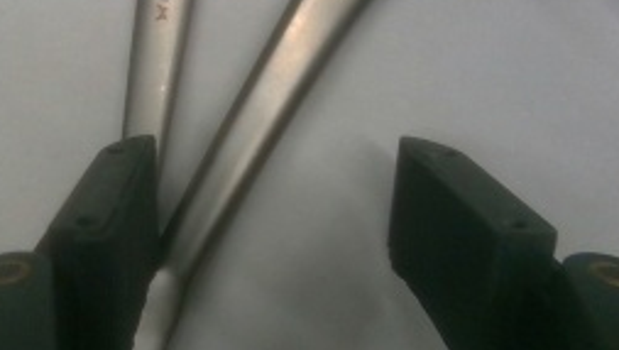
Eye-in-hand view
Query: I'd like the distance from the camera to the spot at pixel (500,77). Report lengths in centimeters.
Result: 11.9 centimeters from the camera.
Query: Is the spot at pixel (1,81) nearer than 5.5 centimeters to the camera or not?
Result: no
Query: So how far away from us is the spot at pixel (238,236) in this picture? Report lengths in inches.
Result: I'd say 4.5 inches.
